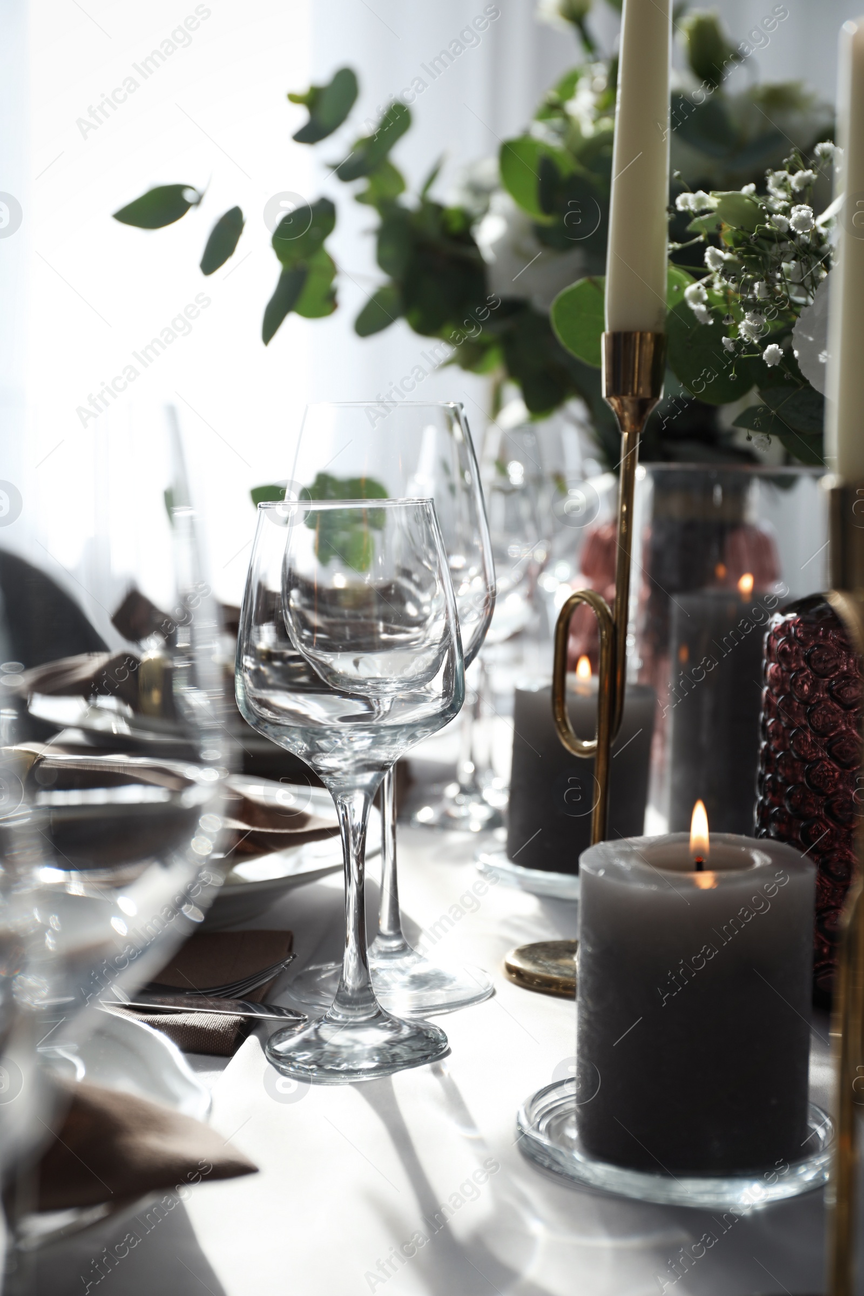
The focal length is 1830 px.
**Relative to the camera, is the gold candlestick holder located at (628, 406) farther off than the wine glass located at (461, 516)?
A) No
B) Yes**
A) No

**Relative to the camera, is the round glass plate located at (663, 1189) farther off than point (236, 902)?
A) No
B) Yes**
A) No

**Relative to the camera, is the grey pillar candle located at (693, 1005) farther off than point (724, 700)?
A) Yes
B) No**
B) No

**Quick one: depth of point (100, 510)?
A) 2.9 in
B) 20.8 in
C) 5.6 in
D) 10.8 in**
B) 20.8 in

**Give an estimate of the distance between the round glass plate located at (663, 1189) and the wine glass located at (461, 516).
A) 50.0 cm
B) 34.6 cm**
B) 34.6 cm

